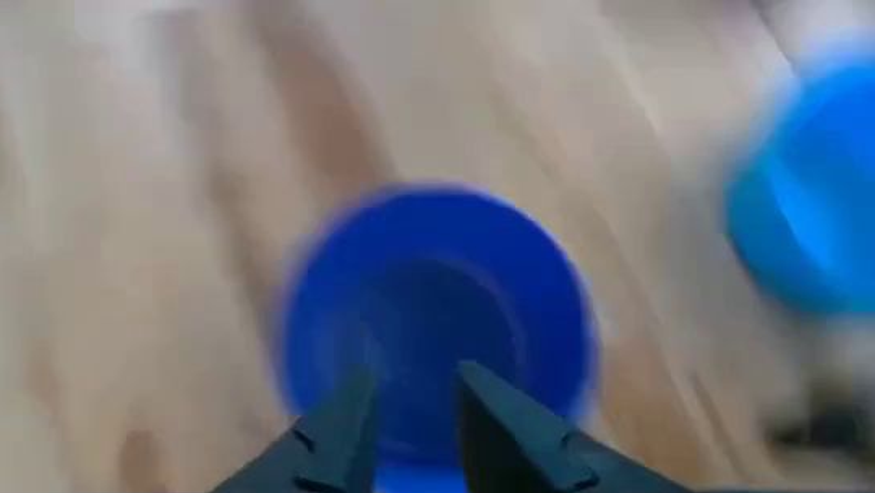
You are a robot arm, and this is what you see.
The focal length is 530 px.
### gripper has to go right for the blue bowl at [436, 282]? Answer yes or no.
yes

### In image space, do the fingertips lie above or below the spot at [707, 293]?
below

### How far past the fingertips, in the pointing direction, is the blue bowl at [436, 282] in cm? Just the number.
12.2

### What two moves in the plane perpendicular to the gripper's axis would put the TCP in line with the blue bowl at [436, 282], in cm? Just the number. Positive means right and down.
[1.9, 2.1]

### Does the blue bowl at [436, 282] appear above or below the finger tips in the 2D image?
above

